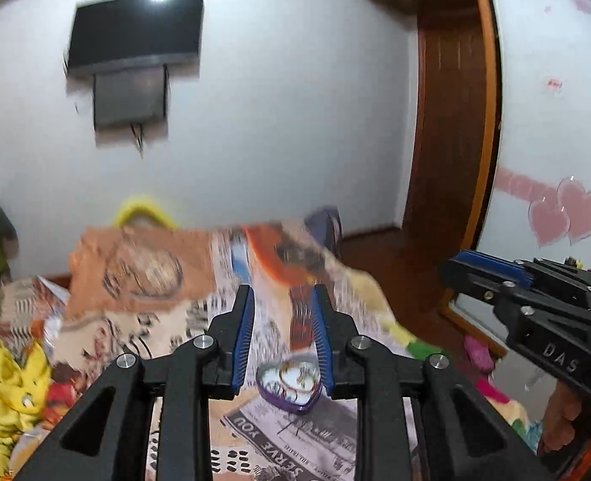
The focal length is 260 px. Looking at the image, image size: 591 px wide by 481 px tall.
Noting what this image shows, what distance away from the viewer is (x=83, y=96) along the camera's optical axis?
2.749ft

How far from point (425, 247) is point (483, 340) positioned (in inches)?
43.38

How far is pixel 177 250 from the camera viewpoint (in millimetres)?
702

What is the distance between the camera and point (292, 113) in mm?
1437

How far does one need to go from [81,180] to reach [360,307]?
142.7cm

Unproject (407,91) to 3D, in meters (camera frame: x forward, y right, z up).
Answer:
(1.788, 0.964, 1.234)

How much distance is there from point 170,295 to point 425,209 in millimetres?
2000

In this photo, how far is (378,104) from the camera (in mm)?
1704

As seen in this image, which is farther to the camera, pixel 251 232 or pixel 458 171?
pixel 458 171

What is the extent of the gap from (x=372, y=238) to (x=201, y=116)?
1667mm

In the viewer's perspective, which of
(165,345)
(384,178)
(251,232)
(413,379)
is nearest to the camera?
(413,379)

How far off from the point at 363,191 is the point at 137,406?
2051 mm

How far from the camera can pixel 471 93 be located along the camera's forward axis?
51.95 inches

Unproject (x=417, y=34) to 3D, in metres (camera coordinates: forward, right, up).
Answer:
(1.479, 1.050, 1.676)

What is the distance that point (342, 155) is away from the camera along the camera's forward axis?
1740mm

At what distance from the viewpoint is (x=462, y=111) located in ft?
4.73

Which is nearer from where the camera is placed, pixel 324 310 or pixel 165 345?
pixel 324 310

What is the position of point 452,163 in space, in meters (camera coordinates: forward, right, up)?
(1.638, 1.185, 0.554)

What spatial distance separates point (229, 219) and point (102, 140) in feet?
2.92

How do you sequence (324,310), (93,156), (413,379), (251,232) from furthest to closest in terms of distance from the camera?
1. (93,156)
2. (251,232)
3. (324,310)
4. (413,379)

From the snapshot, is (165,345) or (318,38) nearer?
(165,345)

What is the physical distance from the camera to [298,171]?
5.323 ft

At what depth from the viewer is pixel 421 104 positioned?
1741 millimetres
